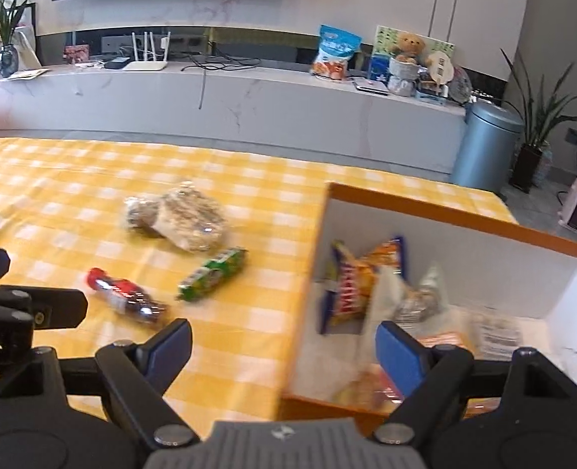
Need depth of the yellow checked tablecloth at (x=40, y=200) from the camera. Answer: 44.8 centimetres
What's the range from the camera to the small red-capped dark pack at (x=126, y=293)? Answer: 30.3 centimetres
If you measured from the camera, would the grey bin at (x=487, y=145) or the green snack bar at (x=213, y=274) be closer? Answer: The green snack bar
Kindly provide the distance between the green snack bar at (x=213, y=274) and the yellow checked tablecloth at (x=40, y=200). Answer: 30.6 centimetres
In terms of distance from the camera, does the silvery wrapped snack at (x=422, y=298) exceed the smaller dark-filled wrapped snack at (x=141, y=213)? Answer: No
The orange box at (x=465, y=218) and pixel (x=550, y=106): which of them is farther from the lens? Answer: Pixel (x=550, y=106)
